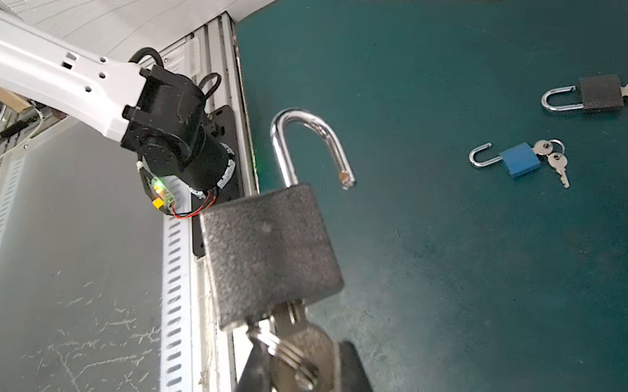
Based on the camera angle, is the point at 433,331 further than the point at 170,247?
No

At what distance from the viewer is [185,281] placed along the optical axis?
456 mm

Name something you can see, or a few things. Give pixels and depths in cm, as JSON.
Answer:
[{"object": "key", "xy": [302, 370], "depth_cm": 8.8}, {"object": "spare black padlock", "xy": [600, 93], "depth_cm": 34.1}, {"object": "blue padlock", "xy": [519, 159], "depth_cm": 35.0}]

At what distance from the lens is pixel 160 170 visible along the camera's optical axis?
397 millimetres

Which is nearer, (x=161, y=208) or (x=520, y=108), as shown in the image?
(x=520, y=108)

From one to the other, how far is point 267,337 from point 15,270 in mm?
673

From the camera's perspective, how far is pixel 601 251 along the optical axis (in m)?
0.31

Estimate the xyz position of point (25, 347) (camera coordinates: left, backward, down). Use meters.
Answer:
(0.366, -0.521, 0.176)

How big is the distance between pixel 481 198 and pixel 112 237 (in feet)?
1.51

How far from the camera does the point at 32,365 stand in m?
0.50

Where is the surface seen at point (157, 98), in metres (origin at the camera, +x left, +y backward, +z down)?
(0.157, -0.385, -0.093)

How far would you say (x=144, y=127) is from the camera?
370 millimetres

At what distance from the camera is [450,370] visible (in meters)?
0.32

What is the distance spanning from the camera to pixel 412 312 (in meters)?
0.35

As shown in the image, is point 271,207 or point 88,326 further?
point 88,326

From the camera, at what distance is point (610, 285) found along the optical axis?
0.983 ft

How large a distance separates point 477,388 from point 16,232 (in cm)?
69.2

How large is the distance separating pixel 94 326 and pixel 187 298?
5.28 inches
